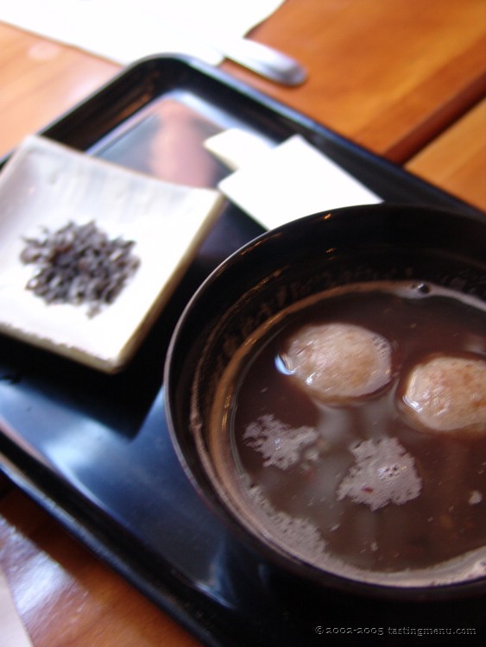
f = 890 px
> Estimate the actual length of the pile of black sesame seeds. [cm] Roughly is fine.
4 cm.
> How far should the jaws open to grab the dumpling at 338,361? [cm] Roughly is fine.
3 cm.
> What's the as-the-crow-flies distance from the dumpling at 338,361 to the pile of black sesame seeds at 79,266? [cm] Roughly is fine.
11 cm.
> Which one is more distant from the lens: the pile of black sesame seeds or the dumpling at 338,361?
The pile of black sesame seeds.
